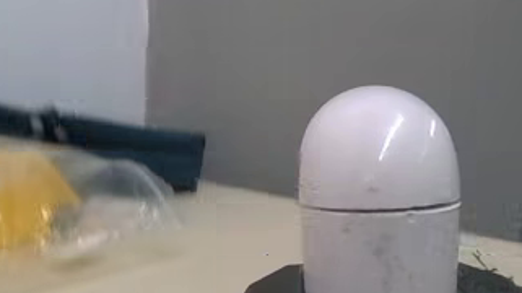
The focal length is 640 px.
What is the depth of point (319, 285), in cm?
8.1
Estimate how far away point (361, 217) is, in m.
0.076
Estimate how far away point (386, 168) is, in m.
0.076
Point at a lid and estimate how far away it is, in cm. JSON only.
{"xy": [376, 152], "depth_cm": 7.6}
